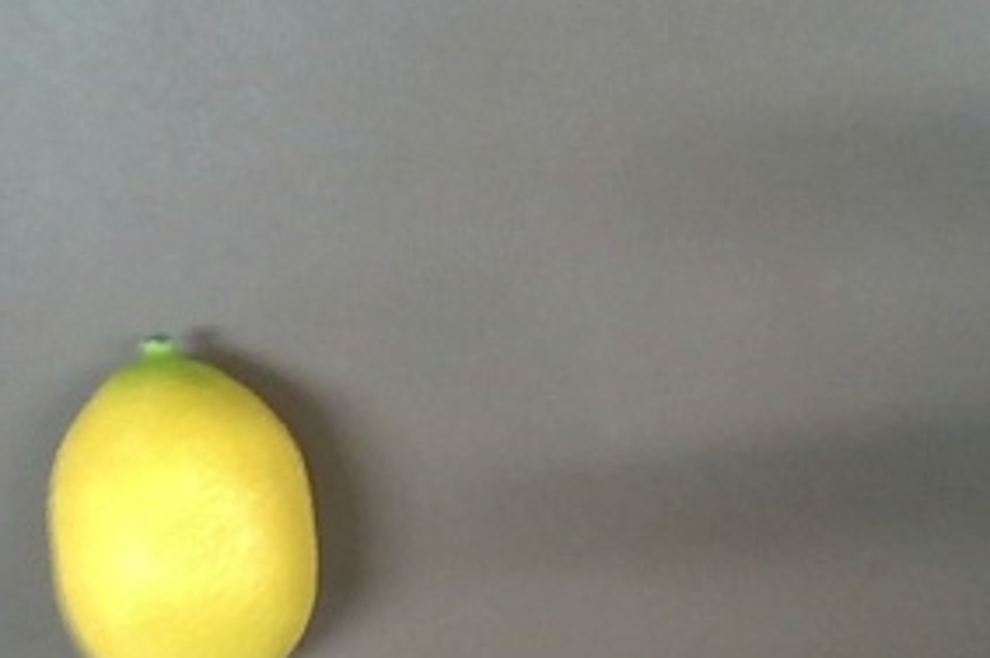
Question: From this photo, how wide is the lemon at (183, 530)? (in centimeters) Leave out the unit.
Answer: 7.6

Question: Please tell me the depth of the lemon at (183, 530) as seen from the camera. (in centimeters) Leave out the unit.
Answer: 31.5

